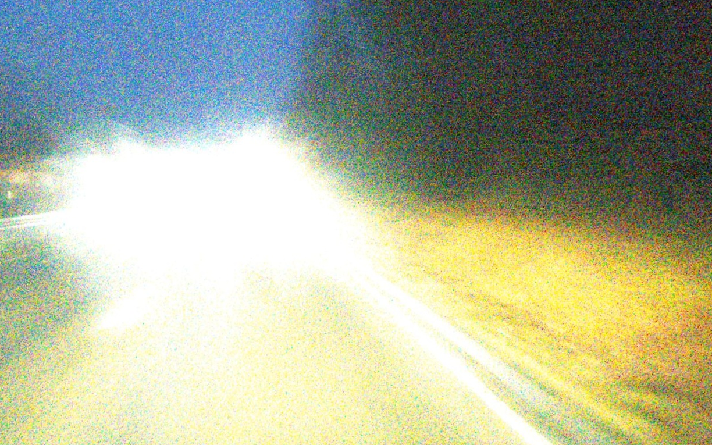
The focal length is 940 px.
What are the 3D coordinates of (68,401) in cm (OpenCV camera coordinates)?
(-208, 124, 673)

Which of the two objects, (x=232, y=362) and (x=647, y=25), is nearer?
(x=232, y=362)

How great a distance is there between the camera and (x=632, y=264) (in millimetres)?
11645

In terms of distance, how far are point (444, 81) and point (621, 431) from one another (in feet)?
95.0

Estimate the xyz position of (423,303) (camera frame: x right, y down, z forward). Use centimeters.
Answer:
(88, 102, 1256)

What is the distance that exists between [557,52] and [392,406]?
53.9 ft

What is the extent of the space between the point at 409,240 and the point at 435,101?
14.1 metres

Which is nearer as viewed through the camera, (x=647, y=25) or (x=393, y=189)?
(x=647, y=25)

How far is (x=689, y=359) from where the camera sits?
8.19 metres

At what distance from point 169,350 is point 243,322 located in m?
1.69

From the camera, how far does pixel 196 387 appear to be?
741cm

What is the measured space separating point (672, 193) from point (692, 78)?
5.95 ft

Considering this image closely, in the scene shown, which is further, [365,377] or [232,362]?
[232,362]

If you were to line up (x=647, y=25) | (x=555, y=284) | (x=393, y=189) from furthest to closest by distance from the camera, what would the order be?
(x=393, y=189), (x=647, y=25), (x=555, y=284)

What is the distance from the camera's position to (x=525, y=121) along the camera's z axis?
79.9ft

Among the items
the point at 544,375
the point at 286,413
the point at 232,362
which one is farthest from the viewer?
the point at 232,362

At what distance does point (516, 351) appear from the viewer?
8.63 metres

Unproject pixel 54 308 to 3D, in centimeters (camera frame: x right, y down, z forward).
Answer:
(-384, 104, 1180)

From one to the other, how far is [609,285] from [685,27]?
702 cm

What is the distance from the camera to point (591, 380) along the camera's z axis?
7.40m

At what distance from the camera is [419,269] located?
1747 cm

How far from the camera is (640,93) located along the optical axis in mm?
17181

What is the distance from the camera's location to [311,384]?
757 cm
